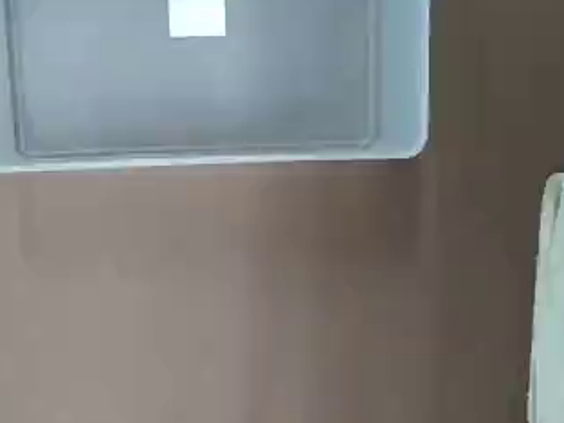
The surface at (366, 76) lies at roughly 59.8cm from the camera.
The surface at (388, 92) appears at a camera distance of 56.6cm.
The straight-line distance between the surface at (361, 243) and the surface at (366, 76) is 13.7cm.
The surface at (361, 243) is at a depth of 60.3cm.
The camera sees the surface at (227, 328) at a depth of 59.5cm.
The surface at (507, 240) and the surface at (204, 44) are 30.2cm apart.
